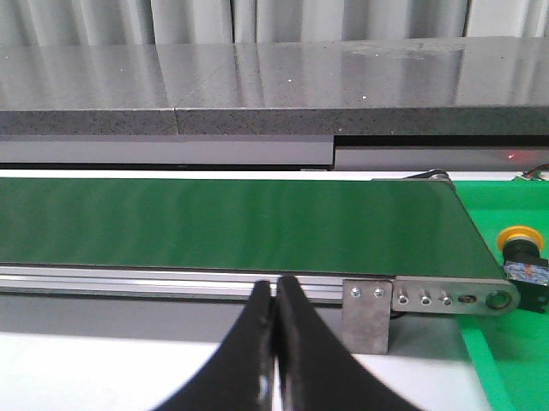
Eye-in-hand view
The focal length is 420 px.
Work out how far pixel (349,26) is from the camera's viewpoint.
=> 112.0cm.
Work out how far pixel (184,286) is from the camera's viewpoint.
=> 31.4cm.
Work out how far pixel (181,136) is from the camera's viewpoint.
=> 61.8cm.
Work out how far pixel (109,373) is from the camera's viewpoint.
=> 31.4cm.
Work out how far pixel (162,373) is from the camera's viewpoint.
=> 31.3cm.
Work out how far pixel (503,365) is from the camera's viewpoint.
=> 30.5cm.
